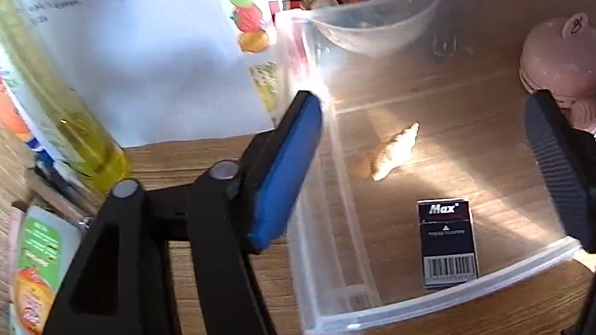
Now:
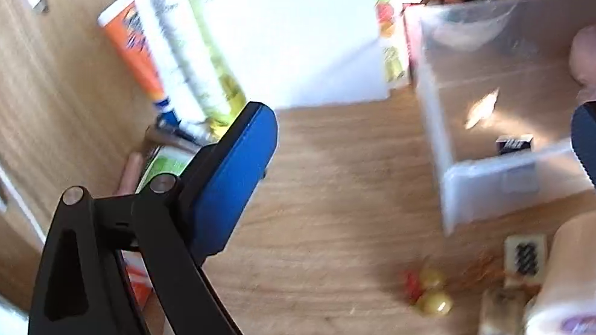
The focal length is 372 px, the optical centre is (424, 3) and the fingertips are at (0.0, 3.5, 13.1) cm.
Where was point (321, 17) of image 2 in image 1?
[161, 35]
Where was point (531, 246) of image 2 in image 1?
out of view
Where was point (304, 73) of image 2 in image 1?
[163, 105]
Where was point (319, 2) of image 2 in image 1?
[152, 14]
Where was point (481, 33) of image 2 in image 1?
[392, 37]
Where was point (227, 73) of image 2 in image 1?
[76, 112]
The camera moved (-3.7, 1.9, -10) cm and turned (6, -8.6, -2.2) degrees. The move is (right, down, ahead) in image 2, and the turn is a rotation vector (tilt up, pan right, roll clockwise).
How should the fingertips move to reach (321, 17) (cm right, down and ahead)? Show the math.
Same point in image 1: (161, 35)
Lens distortion: too large to triangulate
Estimated depth ≈ 28.0 cm
Right of the camera ≈ -7.9 cm
Down from the camera ≈ 1.1 cm
From the fingertips = (right, down, depth) − fingertips = (-7.9, 1.1, 28.0) − (0.0, 3.5, 13.1) = (-7.9, -2.4, 14.9) cm
Between the fingers? no
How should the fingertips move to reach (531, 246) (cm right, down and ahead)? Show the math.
Same point in image 1: out of view, so can't triangulate
Estimated depth ≈ 17.9 cm
Right of the camera ≈ 6.3 cm
Down from the camera ≈ 14.5 cm
From the fingertips = (right, down, depth) − fingertips = (6.3, 14.5, 17.9) − (0.0, 3.5, 13.1) = (6.3, 11.0, 4.8) cm
Between the fingers? no
